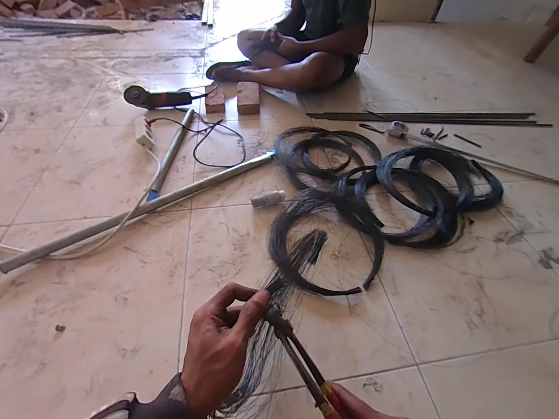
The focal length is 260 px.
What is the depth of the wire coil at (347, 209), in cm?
70.7
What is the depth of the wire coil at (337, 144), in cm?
96.1
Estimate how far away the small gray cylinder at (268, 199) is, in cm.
79.8
